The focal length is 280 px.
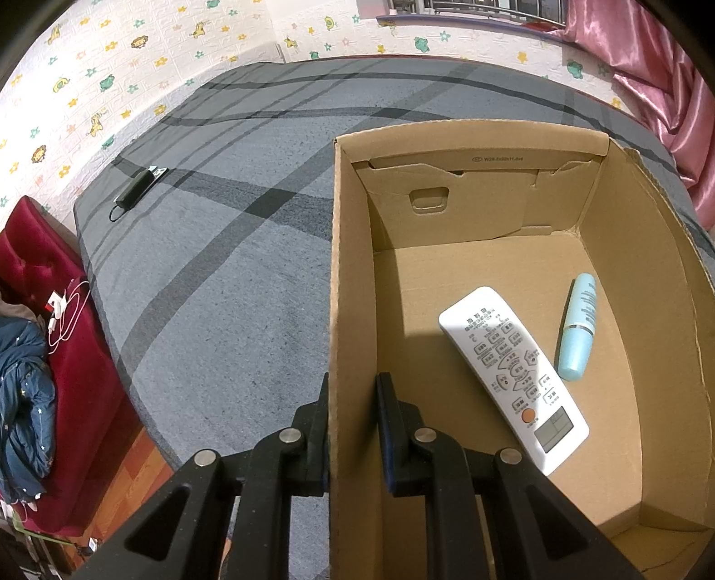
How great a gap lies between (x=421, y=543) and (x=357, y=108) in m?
0.65

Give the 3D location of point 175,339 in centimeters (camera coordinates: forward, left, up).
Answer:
(23.8, 18.5, -4.7)

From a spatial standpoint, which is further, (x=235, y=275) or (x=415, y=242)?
(x=235, y=275)

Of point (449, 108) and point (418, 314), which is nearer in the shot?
point (418, 314)

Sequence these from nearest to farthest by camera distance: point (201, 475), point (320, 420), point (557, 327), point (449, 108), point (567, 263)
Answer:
point (201, 475) < point (320, 420) < point (557, 327) < point (567, 263) < point (449, 108)

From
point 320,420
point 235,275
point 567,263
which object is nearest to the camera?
point 320,420

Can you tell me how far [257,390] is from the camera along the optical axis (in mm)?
196

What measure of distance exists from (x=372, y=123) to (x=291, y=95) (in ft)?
1.45

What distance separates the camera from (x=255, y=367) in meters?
0.21

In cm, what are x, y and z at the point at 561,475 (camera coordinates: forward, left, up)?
(11.9, -14.1, -12.3)

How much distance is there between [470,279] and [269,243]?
20.4 centimetres

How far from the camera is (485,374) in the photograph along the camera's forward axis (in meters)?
0.15

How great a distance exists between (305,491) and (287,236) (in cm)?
26.1

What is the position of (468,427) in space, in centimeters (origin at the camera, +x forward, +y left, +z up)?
(15.6, -7.3, -8.8)

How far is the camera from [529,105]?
42.6cm

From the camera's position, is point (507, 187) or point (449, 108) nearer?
point (507, 187)

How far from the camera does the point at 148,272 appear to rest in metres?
0.31

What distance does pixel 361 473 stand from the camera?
86 mm

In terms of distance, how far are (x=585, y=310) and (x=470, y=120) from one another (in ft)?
0.51

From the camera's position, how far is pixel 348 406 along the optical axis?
8.8cm

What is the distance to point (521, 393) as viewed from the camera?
0.470 feet

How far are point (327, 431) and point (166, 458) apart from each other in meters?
0.22

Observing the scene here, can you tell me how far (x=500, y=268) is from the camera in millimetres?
212
